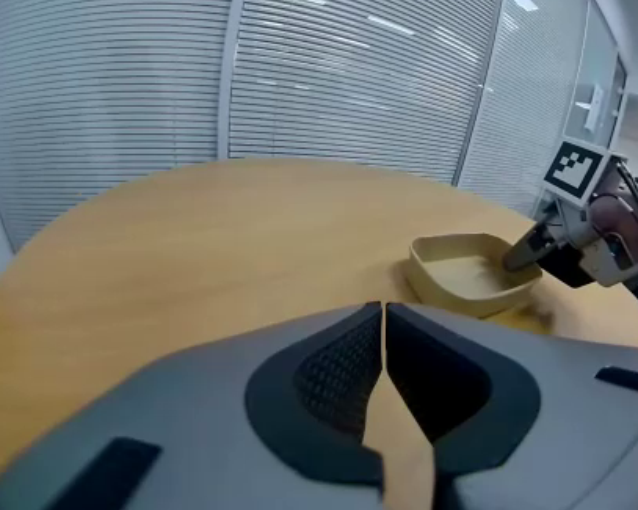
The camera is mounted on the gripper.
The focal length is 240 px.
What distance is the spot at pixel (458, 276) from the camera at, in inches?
11.1 inches.

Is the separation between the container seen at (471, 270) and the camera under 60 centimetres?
Yes.

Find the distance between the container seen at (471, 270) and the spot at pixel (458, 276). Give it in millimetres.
30 millimetres.

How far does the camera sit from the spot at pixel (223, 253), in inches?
12.4 inches.

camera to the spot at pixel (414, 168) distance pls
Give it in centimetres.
100.8 centimetres.

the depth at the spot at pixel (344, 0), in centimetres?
53.0 centimetres.

